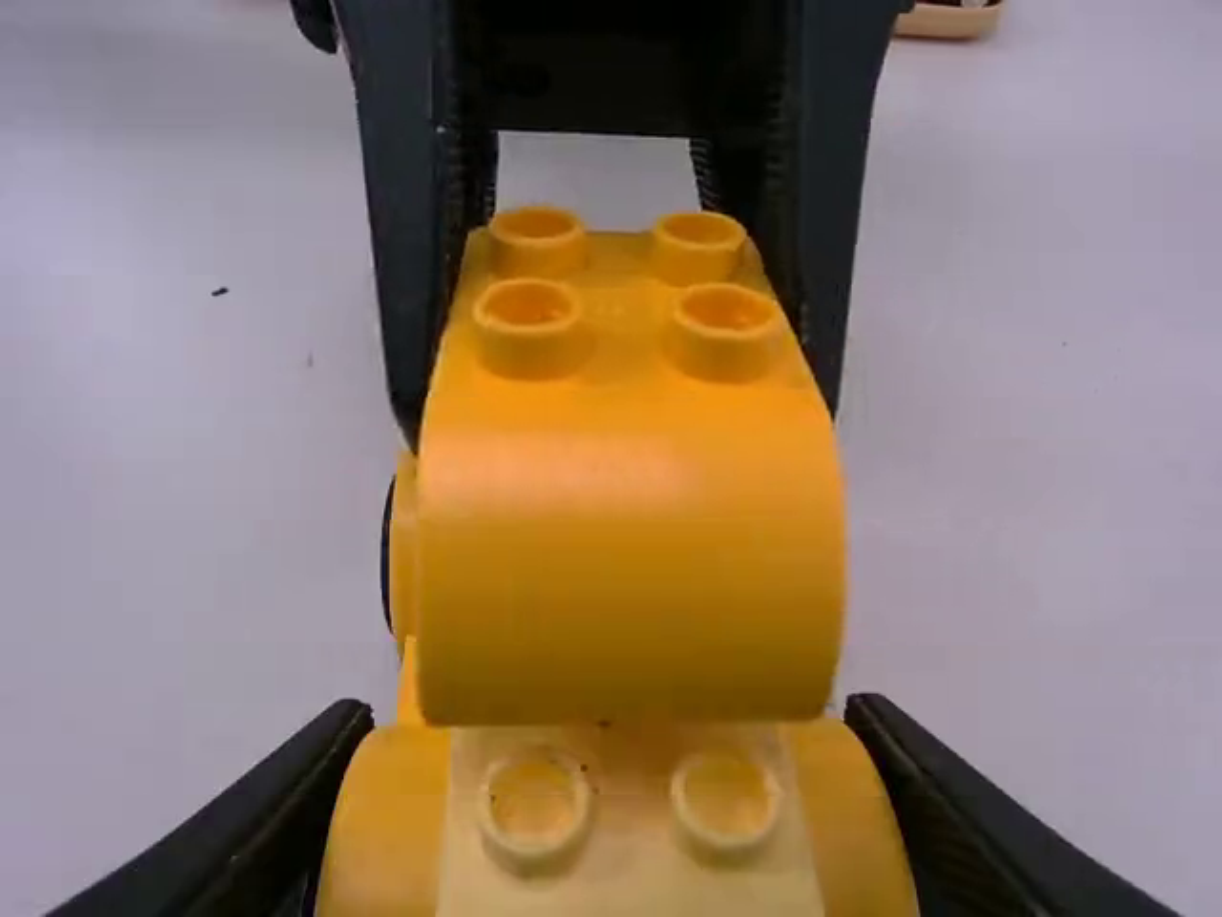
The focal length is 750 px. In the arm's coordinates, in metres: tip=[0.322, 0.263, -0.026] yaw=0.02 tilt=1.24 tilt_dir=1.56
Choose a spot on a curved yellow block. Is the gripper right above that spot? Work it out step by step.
Curved yellow block: pixel (850, 820)
Going straight down, the gripper lands at: (618, 742)
Error right in the image ≈ 0.022 m
Error up in the image ≈ -0.015 m
Image right, in the arm's axes = (cos(yaw), sin(yaw)) = (cos(0.02), sin(0.02)) = (1.000, 0.020)
Image up, in the arm's axes = (-sin(yaw), cos(yaw)) = (-0.020, 1.000)
Move = error right × image right + error up × image up = 0.022 × (1.000, 0.020) + (-0.015) × (-0.020, 1.000) = (0.022, -0.015) m
New position = tip + move = (0.322, 0.263) + (0.022, -0.015) = (0.344, 0.248) m
Distance to move = √(0.022² + (-0.015)²) = 0.027 m
Lined up (within 0.02 m)? 0.027 ≥ 0.02, so no
